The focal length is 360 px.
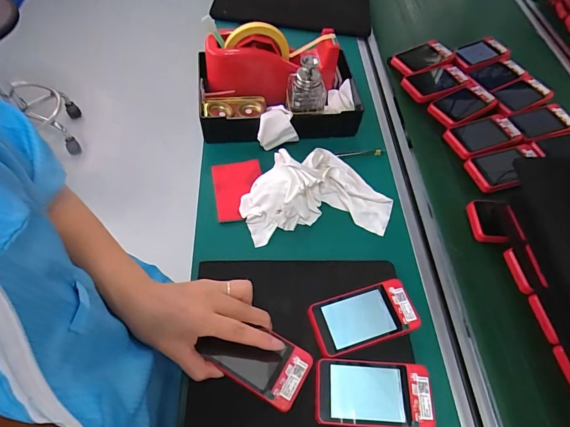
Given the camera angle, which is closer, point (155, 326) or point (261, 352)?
point (155, 326)

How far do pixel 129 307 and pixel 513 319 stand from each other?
0.463 metres

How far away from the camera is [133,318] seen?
13.84 inches

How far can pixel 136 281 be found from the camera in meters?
0.376

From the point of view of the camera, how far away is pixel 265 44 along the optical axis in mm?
528

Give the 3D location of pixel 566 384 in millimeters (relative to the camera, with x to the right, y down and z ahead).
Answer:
(327, 199, 415)

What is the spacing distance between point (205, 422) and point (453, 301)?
32.6 centimetres

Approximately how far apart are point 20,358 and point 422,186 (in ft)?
1.761

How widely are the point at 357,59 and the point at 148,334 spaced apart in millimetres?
621

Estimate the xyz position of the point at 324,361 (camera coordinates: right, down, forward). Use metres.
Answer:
(0.043, 0.158, 0.383)

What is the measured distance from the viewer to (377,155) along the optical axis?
57.6cm

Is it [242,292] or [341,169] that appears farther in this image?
[341,169]

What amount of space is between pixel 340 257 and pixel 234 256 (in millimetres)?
139

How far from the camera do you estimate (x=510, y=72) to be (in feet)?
2.377

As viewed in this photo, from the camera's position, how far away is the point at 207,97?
0.554 m

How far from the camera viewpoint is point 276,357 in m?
0.405

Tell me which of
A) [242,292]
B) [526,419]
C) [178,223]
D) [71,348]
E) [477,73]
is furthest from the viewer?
[178,223]

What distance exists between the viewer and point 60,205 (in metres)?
0.388

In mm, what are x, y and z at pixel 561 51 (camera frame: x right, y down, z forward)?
(675, -396, 872)

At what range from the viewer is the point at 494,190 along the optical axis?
543mm

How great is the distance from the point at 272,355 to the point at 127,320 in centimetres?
16.1

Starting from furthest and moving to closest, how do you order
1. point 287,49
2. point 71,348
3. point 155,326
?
point 287,49, point 155,326, point 71,348

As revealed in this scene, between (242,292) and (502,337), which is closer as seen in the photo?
(242,292)
